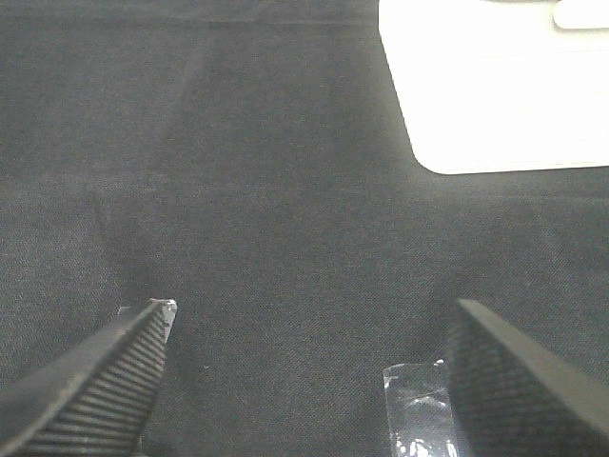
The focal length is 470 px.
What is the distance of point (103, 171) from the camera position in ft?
1.604

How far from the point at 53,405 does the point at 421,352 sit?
1.080 feet

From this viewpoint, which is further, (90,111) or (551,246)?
(90,111)

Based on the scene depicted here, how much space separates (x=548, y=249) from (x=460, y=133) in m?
0.137

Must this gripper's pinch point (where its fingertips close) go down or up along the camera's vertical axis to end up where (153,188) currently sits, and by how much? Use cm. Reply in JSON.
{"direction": "up", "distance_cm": 5.4}

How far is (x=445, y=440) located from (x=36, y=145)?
1.582 feet

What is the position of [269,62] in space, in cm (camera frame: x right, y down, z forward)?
(-4.4, -19.0, 60.5)

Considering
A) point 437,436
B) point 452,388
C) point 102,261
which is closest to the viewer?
point 452,388

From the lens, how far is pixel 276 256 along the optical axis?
1.387 ft

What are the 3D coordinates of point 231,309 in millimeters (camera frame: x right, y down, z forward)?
(-60, 80, 391)

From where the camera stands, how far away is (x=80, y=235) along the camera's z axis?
43.8 cm

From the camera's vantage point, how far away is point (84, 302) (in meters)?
0.396

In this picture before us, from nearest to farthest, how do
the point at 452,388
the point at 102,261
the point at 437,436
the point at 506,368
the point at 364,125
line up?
the point at 506,368, the point at 452,388, the point at 437,436, the point at 102,261, the point at 364,125

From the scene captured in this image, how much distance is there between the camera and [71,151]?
0.507m

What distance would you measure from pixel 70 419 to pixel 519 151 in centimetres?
49.0

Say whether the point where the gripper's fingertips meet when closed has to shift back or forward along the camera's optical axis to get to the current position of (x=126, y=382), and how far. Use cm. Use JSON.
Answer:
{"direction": "back", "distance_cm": 2.6}

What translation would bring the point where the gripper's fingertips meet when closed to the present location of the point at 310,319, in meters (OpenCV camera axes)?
(0.005, 0.055, 0.264)

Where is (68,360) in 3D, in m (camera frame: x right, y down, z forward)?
(-0.043, 0.027, 0.087)

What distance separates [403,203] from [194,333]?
22.6 centimetres

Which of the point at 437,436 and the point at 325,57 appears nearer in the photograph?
the point at 437,436

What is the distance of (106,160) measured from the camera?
49.9 cm

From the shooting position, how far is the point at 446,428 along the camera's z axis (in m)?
0.332

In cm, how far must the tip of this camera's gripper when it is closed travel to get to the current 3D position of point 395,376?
26.0

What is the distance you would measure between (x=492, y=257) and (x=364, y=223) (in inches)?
4.52

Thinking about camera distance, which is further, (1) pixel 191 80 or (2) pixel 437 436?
(1) pixel 191 80

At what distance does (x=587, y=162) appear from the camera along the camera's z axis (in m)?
0.479

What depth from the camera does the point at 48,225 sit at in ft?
1.462
